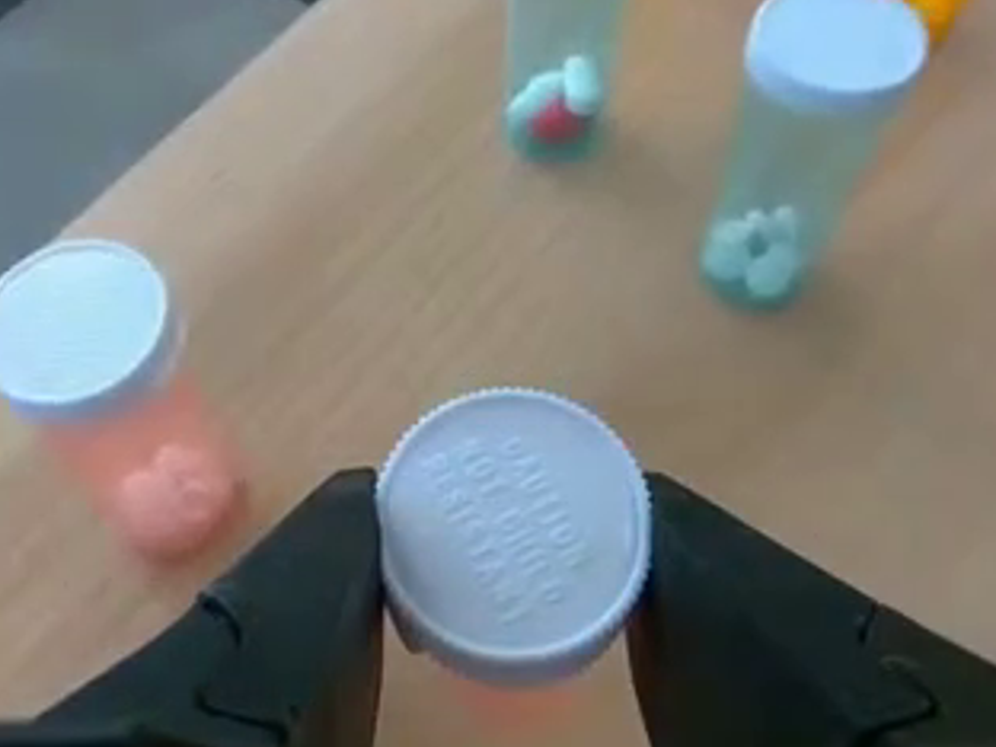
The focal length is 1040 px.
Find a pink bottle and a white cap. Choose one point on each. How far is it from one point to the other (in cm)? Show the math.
Pink bottle: pixel (81, 324), depth ≈ 13.6 cm
White cap: pixel (515, 505), depth ≈ 9.6 cm
Gap across the image ≈ 5.7 cm
Depth gap = 13.6 − 9.6 = 4.0 cm
Straight-line distance = √(gap across the image² + depth gap²) = √(5.7² + 4.0²) = 7.0 cm
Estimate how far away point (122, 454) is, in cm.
14.9
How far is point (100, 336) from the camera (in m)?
0.14
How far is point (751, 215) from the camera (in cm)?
19.2
